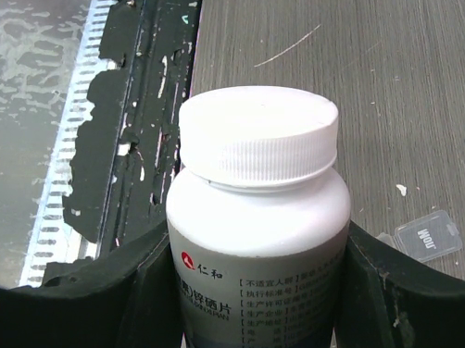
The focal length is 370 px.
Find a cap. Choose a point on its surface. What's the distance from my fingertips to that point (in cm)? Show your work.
Where the fingertips would meet: pixel (259, 215), depth ≈ 14.9 cm
Cap: pixel (247, 135), depth ≈ 7.5 cm
Forward = object depth - fingertip depth = 7.5 - 14.9 = -7.4 cm
Right of the fingertips ≈ -0.1 cm
Down from the fingertips ≈ -2.5 cm
Straight-line distance = √(forward² + right² + down²) = √((-7.4)² + (-0.1)² + (-2.5)²) = 7.8 cm
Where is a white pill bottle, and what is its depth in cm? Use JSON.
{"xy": [257, 200], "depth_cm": 8.1}
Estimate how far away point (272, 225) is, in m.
0.081
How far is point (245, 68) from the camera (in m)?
0.356
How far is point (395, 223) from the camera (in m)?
0.286
